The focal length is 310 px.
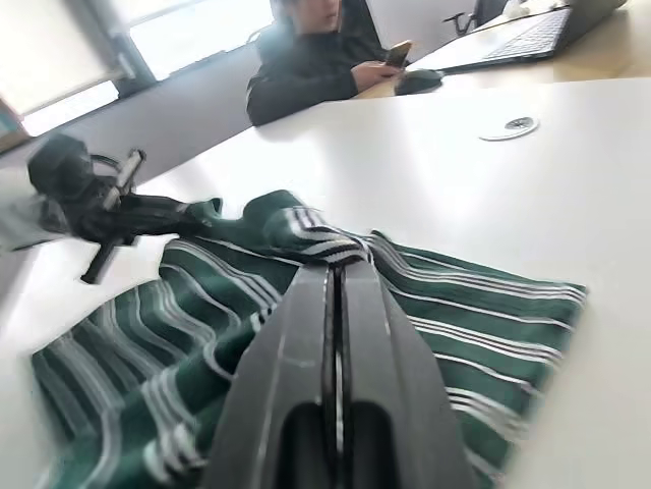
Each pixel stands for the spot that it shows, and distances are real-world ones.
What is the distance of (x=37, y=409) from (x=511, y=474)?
34.2cm

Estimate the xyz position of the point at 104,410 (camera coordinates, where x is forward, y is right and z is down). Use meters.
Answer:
(0.202, -0.148, 0.100)

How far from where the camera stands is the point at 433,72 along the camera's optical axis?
1.993 feet

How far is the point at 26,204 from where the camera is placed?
0.272m

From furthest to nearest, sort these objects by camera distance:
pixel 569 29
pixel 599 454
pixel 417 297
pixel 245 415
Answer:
pixel 569 29
pixel 417 297
pixel 599 454
pixel 245 415

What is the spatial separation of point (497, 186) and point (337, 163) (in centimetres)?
23.2

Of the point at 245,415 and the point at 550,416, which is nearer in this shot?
the point at 245,415

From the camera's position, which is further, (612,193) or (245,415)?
(612,193)

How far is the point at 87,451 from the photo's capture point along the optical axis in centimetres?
18.0

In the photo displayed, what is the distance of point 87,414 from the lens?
0.676ft

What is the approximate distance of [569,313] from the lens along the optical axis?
15.3 centimetres

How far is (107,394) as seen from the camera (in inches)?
8.41

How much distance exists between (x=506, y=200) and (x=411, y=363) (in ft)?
0.759

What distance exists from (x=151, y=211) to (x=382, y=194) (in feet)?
0.737

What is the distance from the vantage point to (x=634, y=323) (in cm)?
14.3

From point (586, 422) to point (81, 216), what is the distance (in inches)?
14.72

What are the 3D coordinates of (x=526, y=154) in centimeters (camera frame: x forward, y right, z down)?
(28.5, 18.1, -9.5)

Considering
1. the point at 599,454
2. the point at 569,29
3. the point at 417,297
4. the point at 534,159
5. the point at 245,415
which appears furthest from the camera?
the point at 569,29

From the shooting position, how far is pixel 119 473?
0.156 metres

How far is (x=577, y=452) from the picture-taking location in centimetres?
11.7

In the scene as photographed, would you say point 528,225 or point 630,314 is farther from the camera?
point 528,225

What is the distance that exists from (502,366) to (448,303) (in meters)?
0.046

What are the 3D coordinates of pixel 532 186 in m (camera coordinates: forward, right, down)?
(0.247, 0.162, -0.056)
